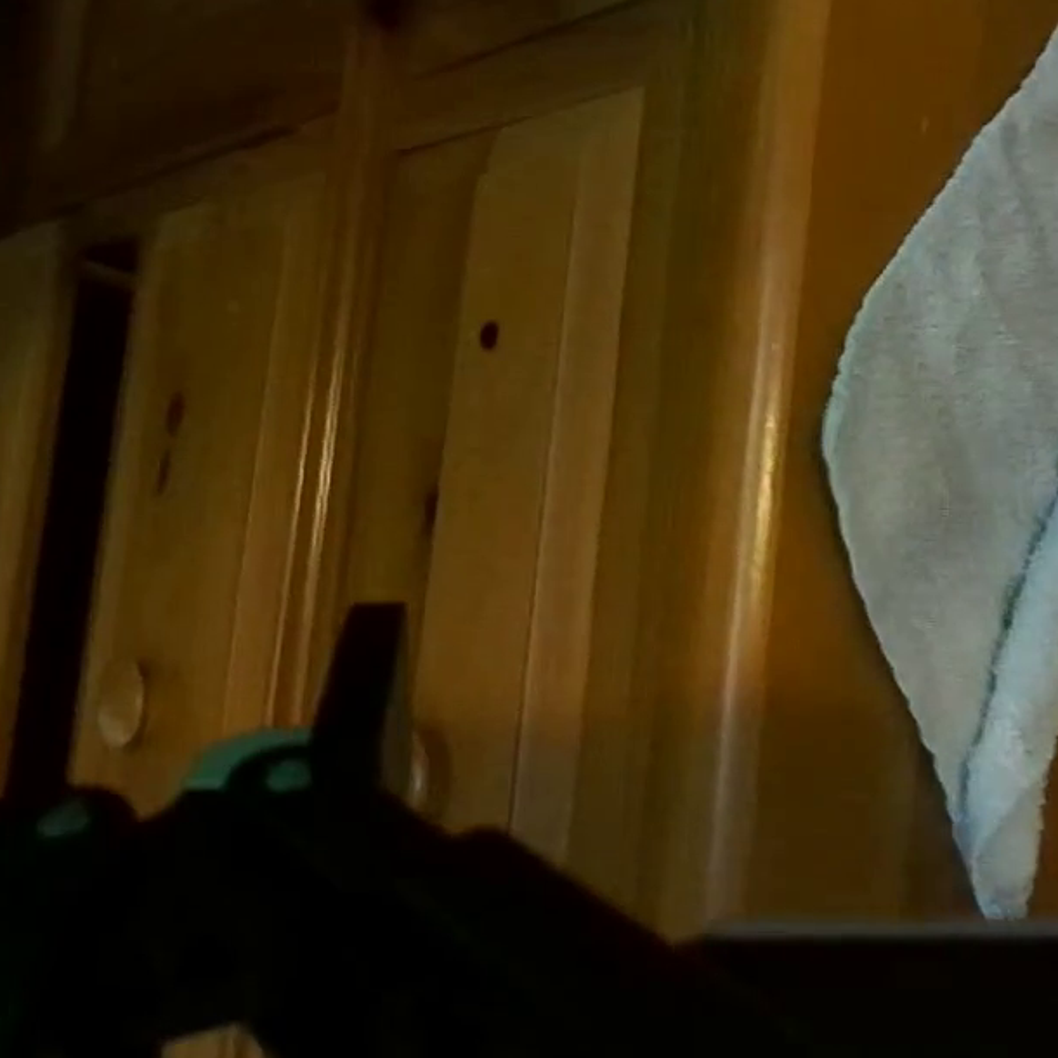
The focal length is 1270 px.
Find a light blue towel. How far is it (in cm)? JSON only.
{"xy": [968, 389], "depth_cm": 39.1}
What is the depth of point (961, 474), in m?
0.39
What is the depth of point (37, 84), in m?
0.93
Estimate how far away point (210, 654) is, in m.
0.60
